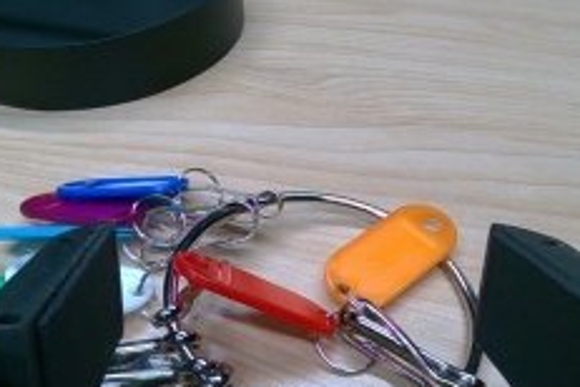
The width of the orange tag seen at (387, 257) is 2.1 centimetres.
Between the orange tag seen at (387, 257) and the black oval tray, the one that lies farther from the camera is the black oval tray.
